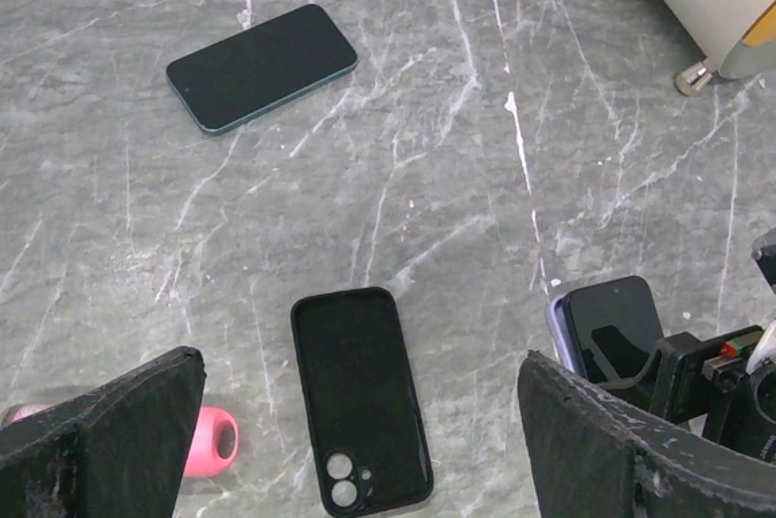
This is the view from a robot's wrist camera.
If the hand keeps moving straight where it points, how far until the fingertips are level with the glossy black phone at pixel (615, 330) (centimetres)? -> About 17.2 centimetres.
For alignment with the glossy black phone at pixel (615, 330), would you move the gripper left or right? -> Right.
